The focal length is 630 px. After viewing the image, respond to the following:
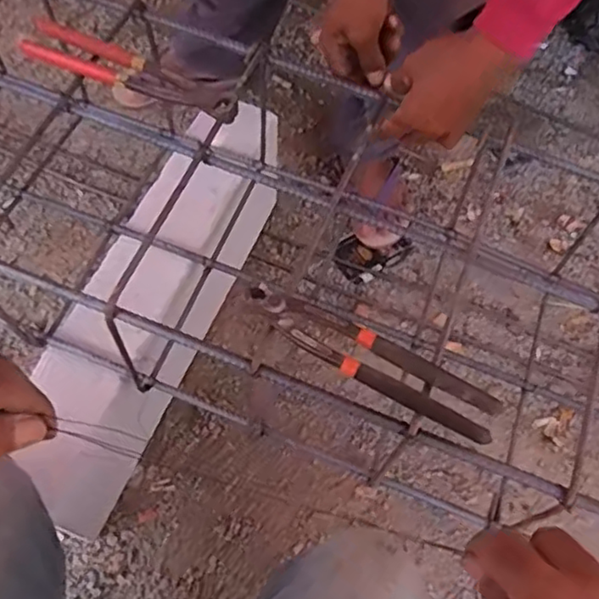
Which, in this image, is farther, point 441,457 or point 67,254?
point 67,254

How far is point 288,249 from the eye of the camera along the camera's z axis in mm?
1016

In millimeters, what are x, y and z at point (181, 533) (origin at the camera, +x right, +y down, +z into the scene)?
(-153, 304, 806)

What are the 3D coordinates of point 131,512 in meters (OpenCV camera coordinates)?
(-0.220, 0.278, 0.813)

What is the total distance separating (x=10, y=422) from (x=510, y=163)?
0.985 meters

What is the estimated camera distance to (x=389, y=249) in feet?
3.350

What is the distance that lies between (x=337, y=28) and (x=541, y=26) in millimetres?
210

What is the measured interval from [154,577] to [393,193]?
665mm

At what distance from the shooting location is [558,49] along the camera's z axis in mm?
1212

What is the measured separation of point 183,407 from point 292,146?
495mm

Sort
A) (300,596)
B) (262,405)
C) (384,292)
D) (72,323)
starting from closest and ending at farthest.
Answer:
(300,596)
(72,323)
(262,405)
(384,292)

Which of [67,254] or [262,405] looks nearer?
[262,405]

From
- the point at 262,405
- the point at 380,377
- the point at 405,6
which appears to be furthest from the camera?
the point at 262,405

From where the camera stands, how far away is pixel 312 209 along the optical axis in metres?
1.048

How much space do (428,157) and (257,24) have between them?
0.355 meters

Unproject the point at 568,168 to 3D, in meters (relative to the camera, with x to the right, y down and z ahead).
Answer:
(0.461, -0.223, 1.098)

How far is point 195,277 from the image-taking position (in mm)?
768

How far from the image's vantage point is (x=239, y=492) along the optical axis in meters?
0.831

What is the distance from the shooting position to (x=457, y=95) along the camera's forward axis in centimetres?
55.4

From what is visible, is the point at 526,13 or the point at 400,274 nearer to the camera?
the point at 526,13

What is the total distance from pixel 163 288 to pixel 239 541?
339 millimetres

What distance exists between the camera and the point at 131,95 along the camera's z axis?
1106mm

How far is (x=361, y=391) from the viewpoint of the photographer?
90.4cm
